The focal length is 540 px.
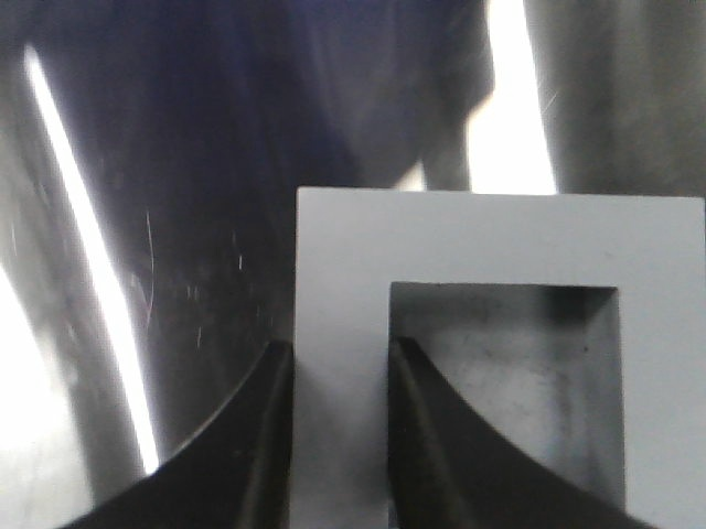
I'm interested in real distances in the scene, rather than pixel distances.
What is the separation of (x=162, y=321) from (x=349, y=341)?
16.8 centimetres

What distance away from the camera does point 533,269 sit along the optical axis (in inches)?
4.29

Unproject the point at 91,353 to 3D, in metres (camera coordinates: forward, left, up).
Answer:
(0.245, 0.111, -0.049)

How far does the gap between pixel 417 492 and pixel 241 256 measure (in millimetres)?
201

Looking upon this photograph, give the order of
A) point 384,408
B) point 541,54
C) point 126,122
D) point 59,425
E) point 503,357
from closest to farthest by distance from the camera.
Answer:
point 384,408, point 503,357, point 59,425, point 126,122, point 541,54

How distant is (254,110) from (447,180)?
112 millimetres

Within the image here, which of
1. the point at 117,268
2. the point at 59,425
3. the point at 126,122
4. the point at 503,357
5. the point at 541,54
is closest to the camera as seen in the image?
the point at 503,357

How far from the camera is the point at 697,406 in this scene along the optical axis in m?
0.105

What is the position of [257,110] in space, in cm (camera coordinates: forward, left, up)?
(29.8, 4.5, 7.2)

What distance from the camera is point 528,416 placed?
129 millimetres

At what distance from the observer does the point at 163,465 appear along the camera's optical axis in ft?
0.238

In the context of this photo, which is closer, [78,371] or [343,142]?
[78,371]

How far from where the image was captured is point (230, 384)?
0.243 meters

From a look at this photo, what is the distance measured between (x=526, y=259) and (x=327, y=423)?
0.168ft

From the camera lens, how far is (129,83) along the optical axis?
11.61 inches

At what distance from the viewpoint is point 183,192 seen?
0.277 m

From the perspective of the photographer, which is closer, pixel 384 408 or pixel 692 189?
pixel 384 408

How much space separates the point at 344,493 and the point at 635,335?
65 millimetres

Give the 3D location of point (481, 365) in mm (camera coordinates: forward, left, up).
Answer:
(131, -34, -29)

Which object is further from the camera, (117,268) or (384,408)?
(117,268)

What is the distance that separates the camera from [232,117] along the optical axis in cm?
29.5

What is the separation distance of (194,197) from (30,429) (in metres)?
0.125

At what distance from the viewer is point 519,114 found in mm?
308
